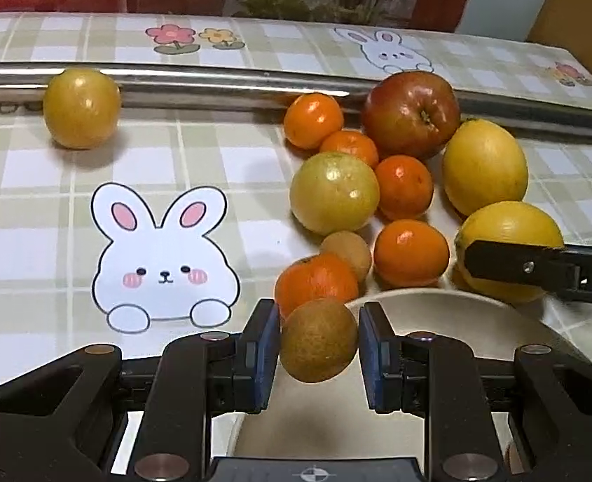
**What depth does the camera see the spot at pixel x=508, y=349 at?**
It's about 239 mm away.

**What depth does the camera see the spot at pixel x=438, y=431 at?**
It's about 71 mm away.

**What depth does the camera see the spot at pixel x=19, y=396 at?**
It's about 80 mm away.

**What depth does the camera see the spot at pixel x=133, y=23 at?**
It's about 399 mm away.

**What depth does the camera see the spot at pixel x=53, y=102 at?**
It's about 255 mm away.

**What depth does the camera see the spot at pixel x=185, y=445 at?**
It's about 69 mm away.

